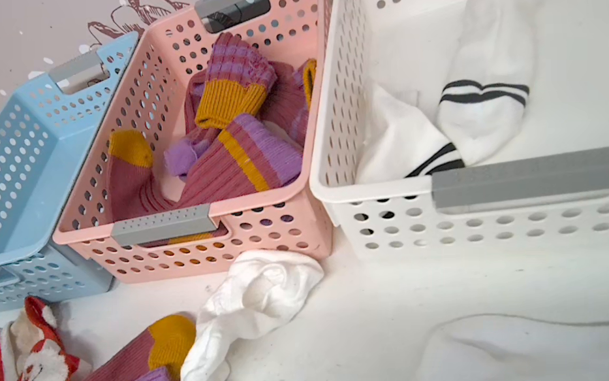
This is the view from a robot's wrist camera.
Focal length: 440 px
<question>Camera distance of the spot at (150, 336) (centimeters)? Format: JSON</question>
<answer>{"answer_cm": 30.5}</answer>
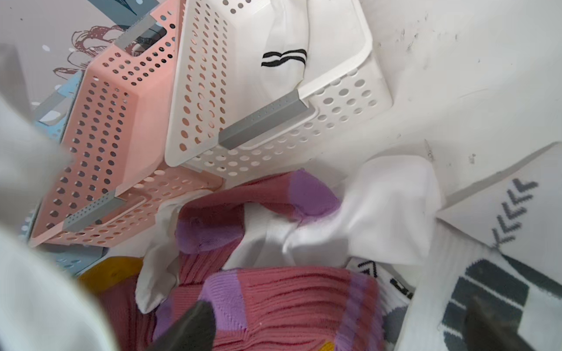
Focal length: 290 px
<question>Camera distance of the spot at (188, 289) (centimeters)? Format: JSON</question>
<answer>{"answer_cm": 30.4}</answer>
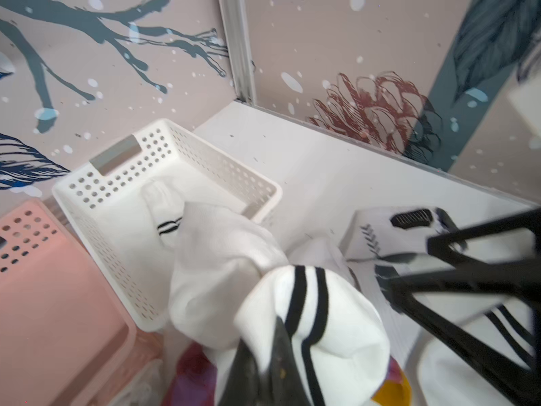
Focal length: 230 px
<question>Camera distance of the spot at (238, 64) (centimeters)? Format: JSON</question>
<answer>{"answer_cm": 58.3}</answer>
